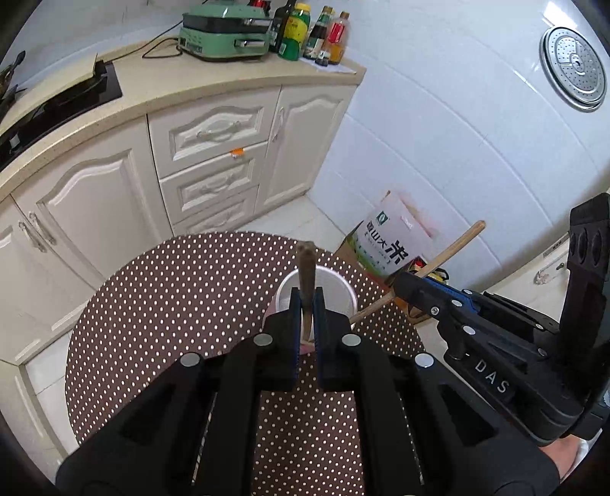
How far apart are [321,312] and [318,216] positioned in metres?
1.265

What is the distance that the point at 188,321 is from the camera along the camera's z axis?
254 mm

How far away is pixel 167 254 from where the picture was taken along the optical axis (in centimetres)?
29.0

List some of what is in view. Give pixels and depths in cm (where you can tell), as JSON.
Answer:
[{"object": "lighter wooden chopstick", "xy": [454, 248]}, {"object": "white-and-pink cup", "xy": [336, 284], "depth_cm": 23.2}]

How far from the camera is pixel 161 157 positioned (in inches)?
19.66

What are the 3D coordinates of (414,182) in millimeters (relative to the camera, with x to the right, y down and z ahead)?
(440, -216, 872)

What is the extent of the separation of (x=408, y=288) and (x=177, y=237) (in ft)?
1.023

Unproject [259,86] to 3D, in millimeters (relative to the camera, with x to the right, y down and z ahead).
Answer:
(-126, -406, 544)

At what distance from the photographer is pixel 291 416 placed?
0.732ft

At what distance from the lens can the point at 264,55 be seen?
64.0 centimetres

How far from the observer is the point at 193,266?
0.967 feet

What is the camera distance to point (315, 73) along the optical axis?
2.124ft

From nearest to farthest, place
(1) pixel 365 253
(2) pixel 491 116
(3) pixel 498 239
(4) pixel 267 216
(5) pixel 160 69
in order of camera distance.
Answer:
(5) pixel 160 69 → (2) pixel 491 116 → (3) pixel 498 239 → (1) pixel 365 253 → (4) pixel 267 216

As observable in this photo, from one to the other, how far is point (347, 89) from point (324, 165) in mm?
445

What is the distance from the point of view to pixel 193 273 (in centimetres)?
29.1

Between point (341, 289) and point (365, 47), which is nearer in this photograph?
point (341, 289)

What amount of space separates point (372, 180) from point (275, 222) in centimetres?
53.9

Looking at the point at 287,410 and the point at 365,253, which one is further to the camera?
the point at 365,253
